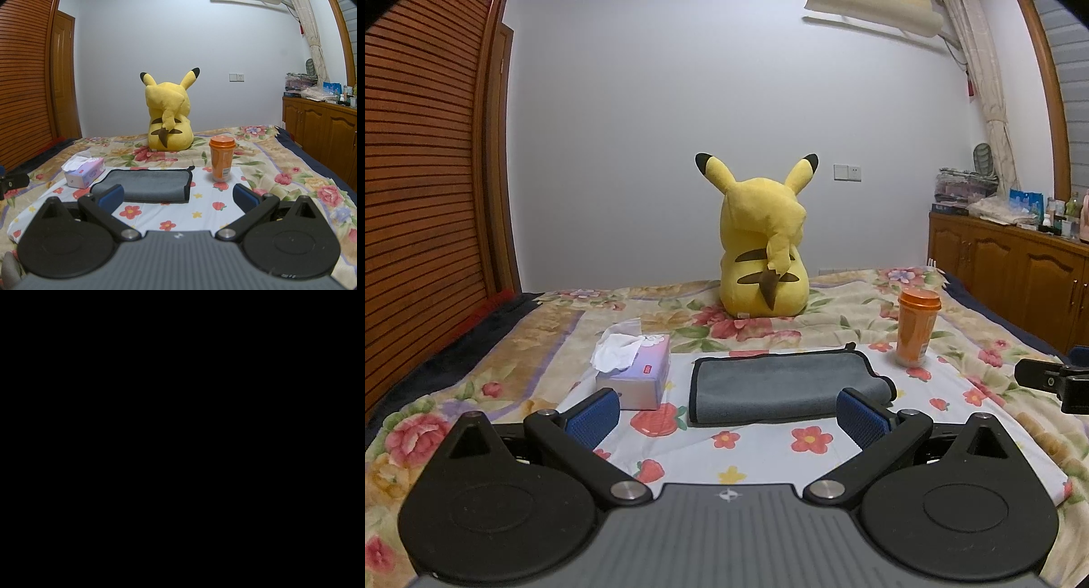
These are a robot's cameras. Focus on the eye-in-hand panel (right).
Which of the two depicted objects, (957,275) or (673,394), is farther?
(957,275)

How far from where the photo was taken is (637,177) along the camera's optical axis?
5.341 feet

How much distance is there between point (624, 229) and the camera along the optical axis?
1.717 meters

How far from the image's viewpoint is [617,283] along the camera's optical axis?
181.1 centimetres

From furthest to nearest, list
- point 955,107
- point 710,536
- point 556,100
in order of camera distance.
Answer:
1. point 955,107
2. point 556,100
3. point 710,536

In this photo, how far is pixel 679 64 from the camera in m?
1.427

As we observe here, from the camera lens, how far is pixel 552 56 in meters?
1.312

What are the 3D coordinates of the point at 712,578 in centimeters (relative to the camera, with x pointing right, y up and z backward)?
(-0.3, -3.9, -3.8)

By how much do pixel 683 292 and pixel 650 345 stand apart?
534 mm

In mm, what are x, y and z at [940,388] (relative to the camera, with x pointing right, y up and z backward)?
(347, -124, -469)

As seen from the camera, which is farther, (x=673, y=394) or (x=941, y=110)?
(x=941, y=110)

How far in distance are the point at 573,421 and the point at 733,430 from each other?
33.9 centimetres

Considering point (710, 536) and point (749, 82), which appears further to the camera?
point (749, 82)

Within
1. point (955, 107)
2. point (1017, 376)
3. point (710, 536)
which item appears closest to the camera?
point (710, 536)

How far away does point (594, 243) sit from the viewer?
5.655 feet

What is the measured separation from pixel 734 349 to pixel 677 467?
362 millimetres

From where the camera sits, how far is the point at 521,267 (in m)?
1.728

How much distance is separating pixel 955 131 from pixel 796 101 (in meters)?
1.103

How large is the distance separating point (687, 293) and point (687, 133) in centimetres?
103.0

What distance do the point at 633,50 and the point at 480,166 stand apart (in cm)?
125.1

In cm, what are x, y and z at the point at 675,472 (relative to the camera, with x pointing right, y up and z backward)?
(-6.0, -17.8, -34.3)

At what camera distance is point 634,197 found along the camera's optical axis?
1.661m

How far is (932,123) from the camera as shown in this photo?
5.196ft
